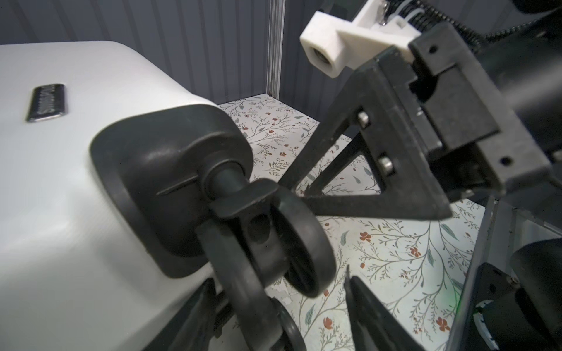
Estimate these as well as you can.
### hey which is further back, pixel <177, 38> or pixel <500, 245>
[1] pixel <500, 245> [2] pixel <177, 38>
2

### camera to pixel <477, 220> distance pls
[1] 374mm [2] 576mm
1

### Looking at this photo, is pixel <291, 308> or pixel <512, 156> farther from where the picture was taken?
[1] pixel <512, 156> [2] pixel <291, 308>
2

